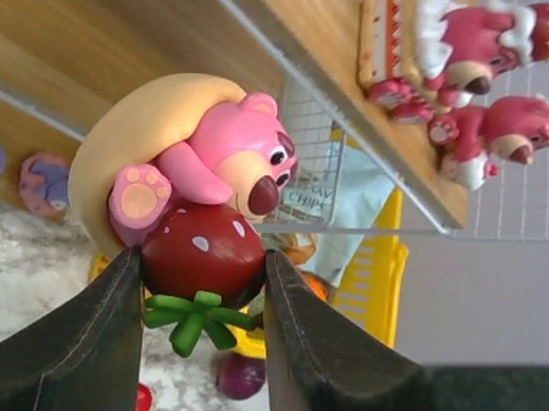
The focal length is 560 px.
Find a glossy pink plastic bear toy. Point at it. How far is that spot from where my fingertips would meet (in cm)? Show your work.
Where the fingertips would meet: pixel (205, 264), depth ~ 14.9 cm
Glossy pink plastic bear toy: pixel (520, 125), depth ~ 27.0 cm
Ahead = object depth - fingertip depth = 27.0 - 14.9 = 12.1 cm
Right of the fingertips ~ 14.7 cm
Down from the fingertips ~ -5.2 cm
Total distance = sqrt(ahead**2 + right**2 + down**2) = sqrt(12.1**2 + 14.7**2 + (-5.2)**2) = 19.7 cm
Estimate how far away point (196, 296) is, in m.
0.129
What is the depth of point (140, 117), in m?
0.146
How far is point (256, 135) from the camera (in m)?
0.147
